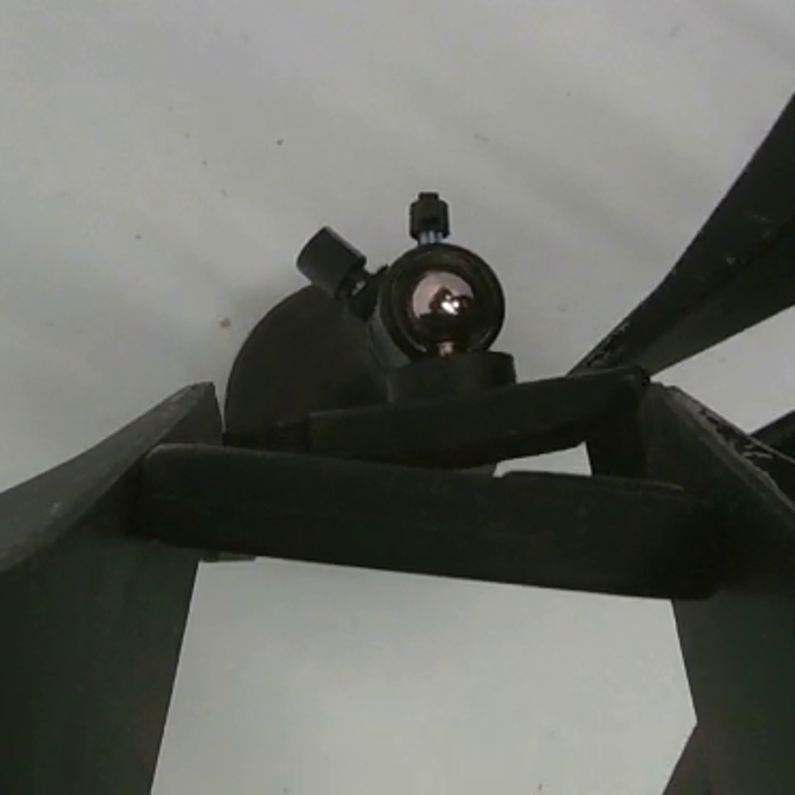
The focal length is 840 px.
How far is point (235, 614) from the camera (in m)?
0.310
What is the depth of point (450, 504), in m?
0.103
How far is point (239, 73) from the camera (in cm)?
37.4
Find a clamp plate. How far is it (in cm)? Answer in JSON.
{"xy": [469, 414], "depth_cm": 15.4}
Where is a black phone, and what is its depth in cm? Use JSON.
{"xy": [418, 523], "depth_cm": 10.3}
